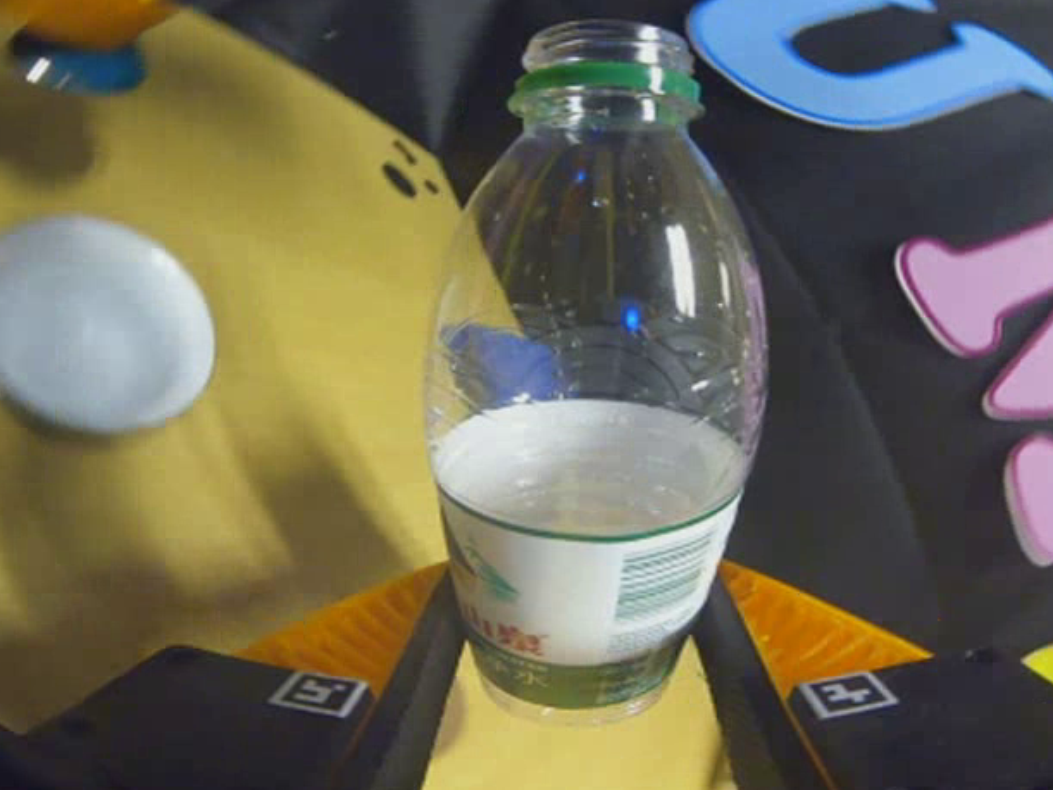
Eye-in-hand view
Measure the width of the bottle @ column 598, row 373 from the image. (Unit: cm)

6.0 cm

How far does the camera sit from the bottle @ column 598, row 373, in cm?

8.7 cm

